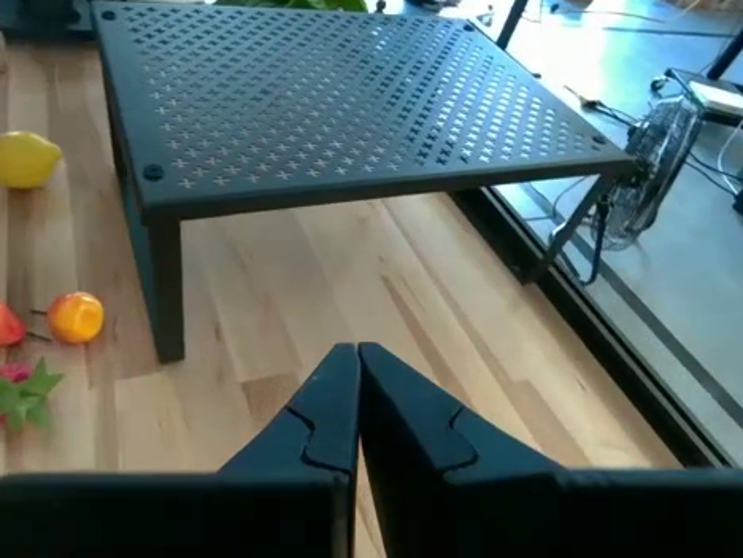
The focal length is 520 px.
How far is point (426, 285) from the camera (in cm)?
42.3
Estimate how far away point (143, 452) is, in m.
0.289
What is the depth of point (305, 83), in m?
0.328
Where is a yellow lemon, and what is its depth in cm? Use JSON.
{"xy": [21, 158], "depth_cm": 39.0}
